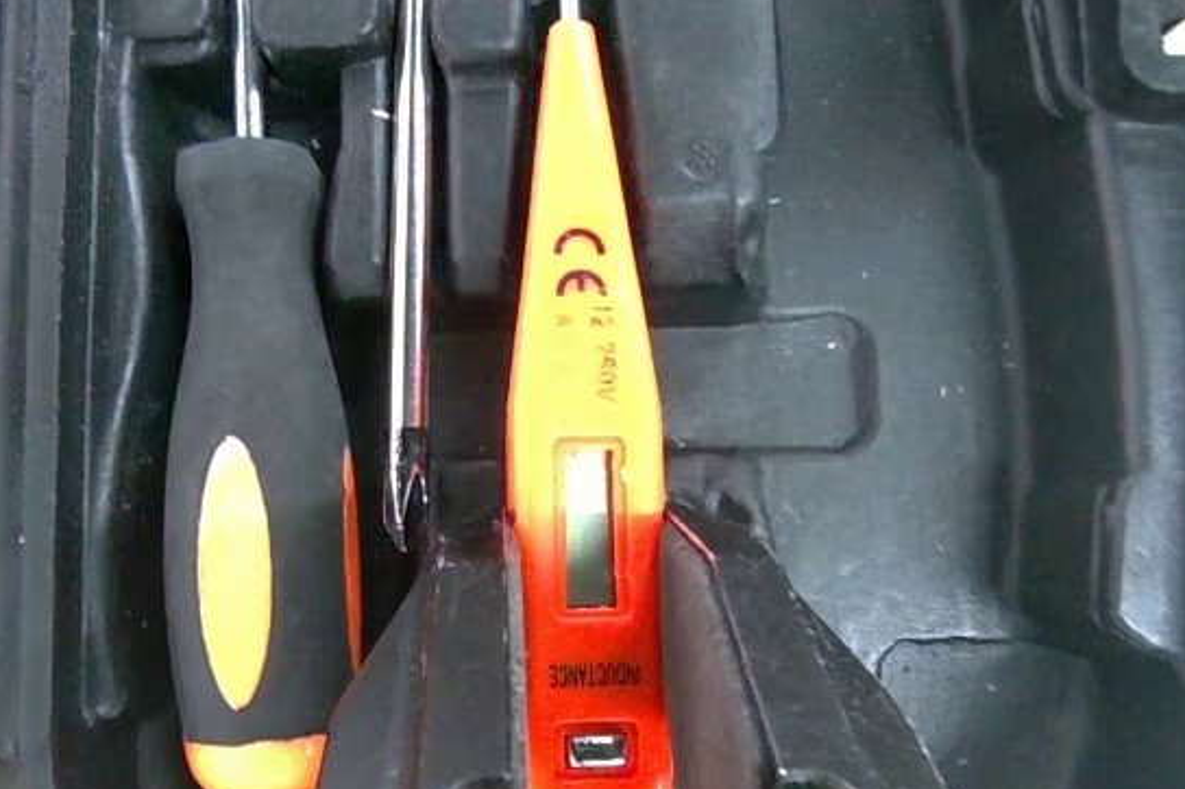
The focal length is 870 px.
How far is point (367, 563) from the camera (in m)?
0.113
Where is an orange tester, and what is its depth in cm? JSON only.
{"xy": [578, 513], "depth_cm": 9.1}
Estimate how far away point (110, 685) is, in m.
0.105
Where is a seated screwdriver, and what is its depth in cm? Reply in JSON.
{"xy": [260, 554], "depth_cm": 10.0}
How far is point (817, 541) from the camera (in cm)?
11.6
